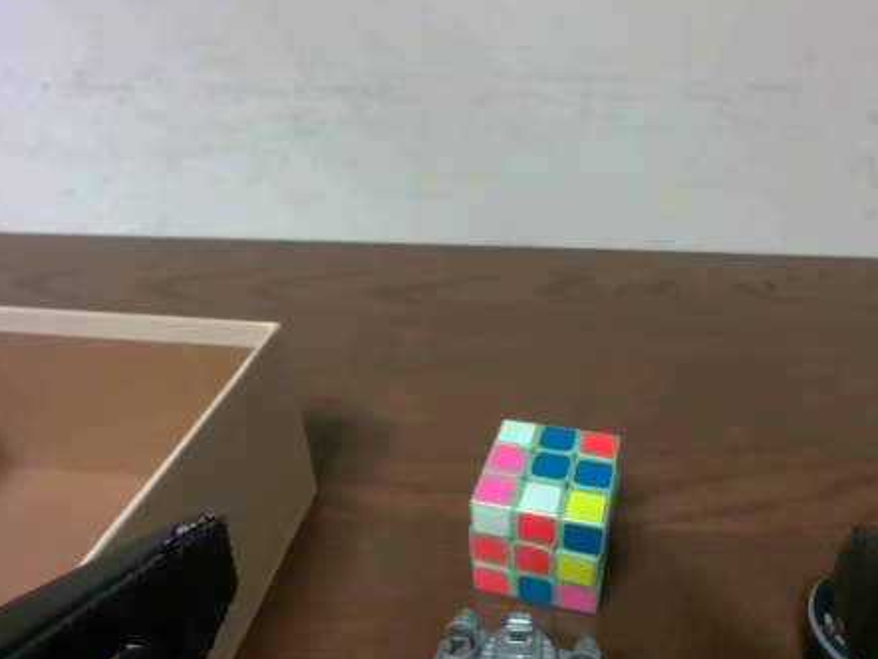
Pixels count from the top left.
I need to move sideways to line up with the colour cube at (543, 499), and the move is 6 millimetres to the right.
The along-axis distance from the fingertips to the colour cube at (543, 499) works out to 137 millimetres.
